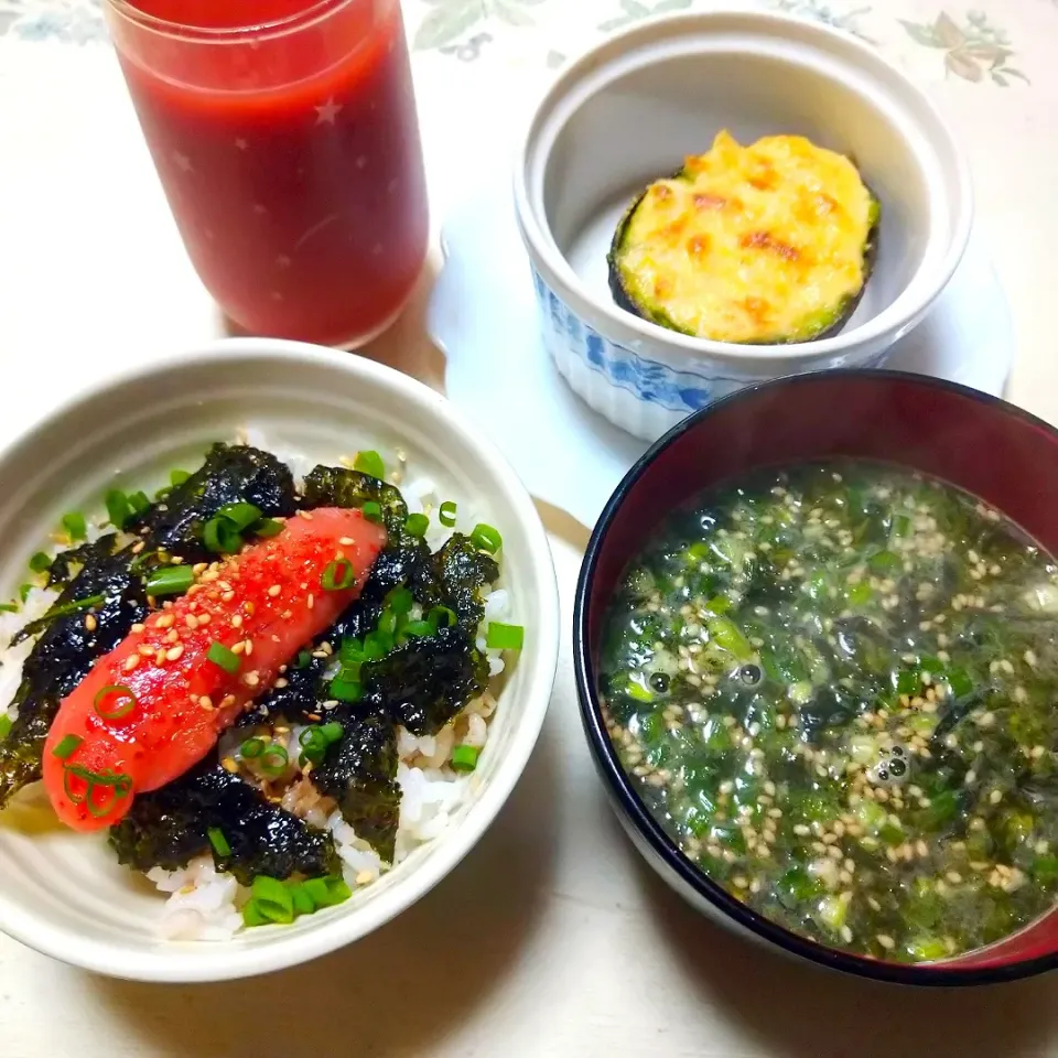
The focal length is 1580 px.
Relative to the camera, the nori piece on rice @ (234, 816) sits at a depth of 12 inches.
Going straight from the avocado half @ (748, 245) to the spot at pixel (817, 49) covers 2 inches.
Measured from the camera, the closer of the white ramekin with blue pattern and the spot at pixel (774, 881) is the spot at pixel (774, 881).
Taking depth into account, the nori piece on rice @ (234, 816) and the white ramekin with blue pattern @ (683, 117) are 8 inches apart.
